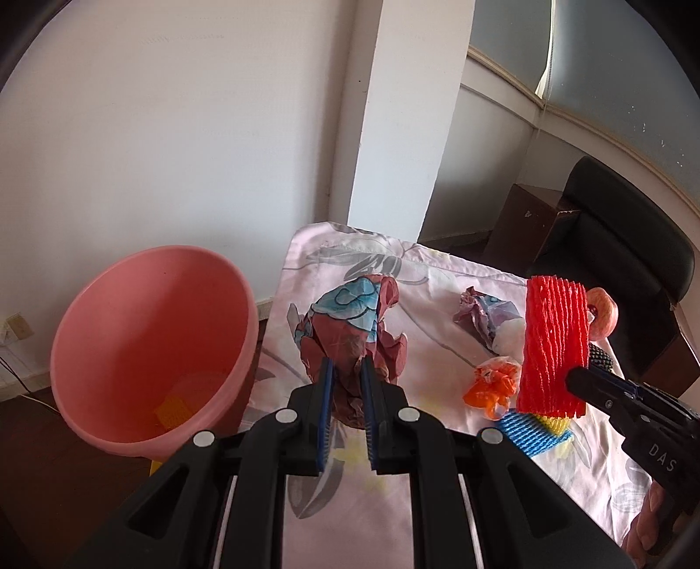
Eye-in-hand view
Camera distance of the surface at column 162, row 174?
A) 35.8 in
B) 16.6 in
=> B) 16.6 in
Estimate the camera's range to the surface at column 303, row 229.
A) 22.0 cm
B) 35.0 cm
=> B) 35.0 cm
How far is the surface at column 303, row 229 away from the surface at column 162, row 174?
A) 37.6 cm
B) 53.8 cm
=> A) 37.6 cm
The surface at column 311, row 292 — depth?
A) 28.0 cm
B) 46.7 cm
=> A) 28.0 cm
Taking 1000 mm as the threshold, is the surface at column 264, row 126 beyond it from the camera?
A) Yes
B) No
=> B) No
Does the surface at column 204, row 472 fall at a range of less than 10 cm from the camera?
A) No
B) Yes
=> B) Yes
